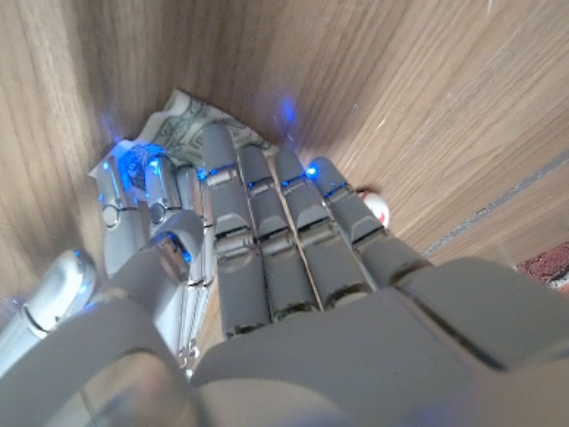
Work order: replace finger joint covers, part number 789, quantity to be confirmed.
Q1. In this picture, how far from the camera is the point at (203, 128)? No need to be exact.
A1. 146 millimetres

Q2. Looking at this photo, is the dollar bill @ (189, 125) or the point at (329, 109) farther from where the picture was taken?
A2. the point at (329, 109)

Q3. closest to cam between the point at (85, 103) and the point at (25, 31)?
A3. the point at (25, 31)

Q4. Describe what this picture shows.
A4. Grey robotic hands with glowing blue lights reach toward a crumpled banknote on a wood-grain surface, with a small rounded red-and-white object beside the fingers.

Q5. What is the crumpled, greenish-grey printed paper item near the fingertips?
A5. It is a dollar bill.

Q6. What's the distance to the point at (62, 153) from the camera position? No need to be exact.
A6. 146 millimetres

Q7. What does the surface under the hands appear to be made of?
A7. Wood or wood-look material

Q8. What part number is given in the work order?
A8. Part number 789

